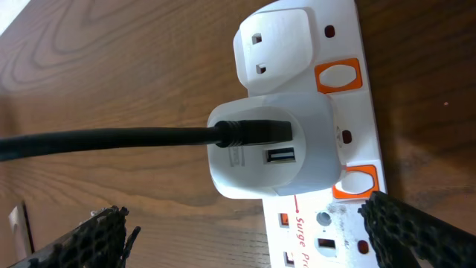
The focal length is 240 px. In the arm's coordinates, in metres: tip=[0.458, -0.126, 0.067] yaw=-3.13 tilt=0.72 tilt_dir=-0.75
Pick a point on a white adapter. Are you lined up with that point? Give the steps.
White adapter: at (268, 159)
Spot straight below the gripper: (286, 195)
Error right in the picture ≈ 0.004 m
Error up in the picture ≈ 0.023 m
Picture right, in the arm's axes = (cos(yaw), sin(yaw)) = (cos(-3.13), sin(-3.13)) = (-1.000, -0.012)
Picture up, in the arm's axes = (-sin(yaw), cos(yaw)) = (0.012, -1.000)
Move = error right × picture right + error up × picture up = 0.004 × (-1.000, -0.012) + 0.023 × (0.012, -1.000) = (-0.004, -0.023) m
Target = tip + move = (0.458, -0.126) + (-0.004, -0.023) = (0.454, -0.149) m
Distance to move = √((-0.004)² + (-0.023)²) = 0.023 m
Lined up (within 0.02 m)? 0.023 ≥ 0.02, so no
